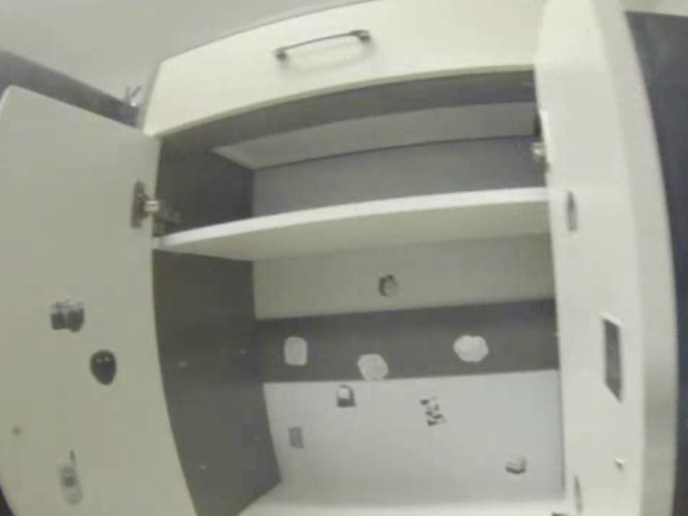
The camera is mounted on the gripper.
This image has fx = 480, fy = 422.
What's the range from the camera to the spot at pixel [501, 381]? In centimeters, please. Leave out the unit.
63.0
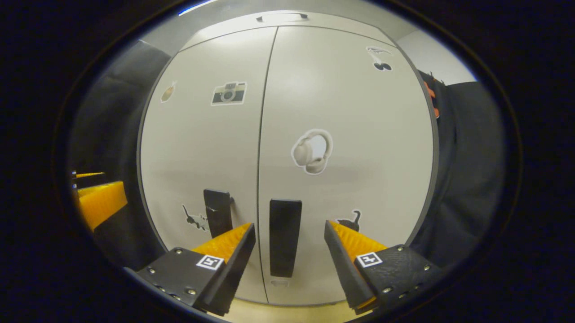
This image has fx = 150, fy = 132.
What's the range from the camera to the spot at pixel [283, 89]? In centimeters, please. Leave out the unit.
15.4
